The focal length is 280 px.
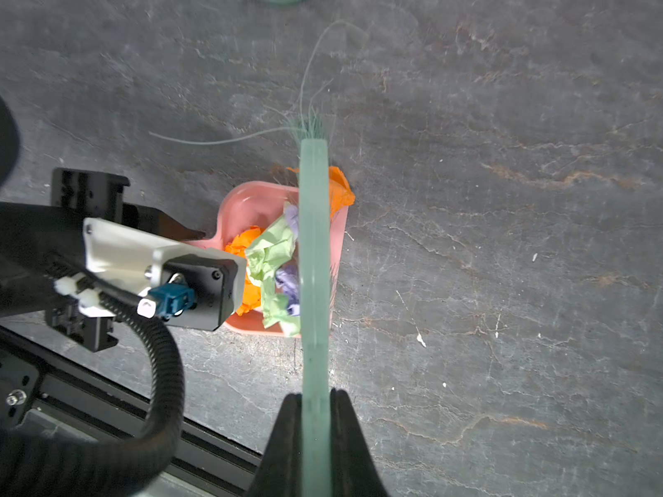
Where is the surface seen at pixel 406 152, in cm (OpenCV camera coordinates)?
(7.8, -9.6, 30.0)

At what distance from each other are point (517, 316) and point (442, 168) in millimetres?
175

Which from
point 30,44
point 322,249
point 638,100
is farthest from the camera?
point 638,100

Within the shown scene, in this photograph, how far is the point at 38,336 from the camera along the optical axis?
0.277 metres

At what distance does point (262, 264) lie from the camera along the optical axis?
0.254m

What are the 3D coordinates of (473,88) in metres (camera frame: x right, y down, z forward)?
(0.149, -0.158, 0.303)

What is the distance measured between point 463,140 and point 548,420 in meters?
0.309

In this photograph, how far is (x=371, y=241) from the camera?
30.3cm

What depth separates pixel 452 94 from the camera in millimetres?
301

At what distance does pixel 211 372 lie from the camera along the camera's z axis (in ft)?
0.971

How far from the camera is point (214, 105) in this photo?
28.0 cm

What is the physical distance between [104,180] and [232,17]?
0.224 m

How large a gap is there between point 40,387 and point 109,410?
7.6cm

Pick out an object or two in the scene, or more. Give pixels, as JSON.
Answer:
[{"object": "brush", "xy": [315, 258]}]

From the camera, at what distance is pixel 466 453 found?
32.6cm

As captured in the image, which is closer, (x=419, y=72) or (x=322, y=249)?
(x=322, y=249)

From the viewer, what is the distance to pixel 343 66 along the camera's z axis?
0.290 meters

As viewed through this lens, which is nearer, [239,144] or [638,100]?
[239,144]
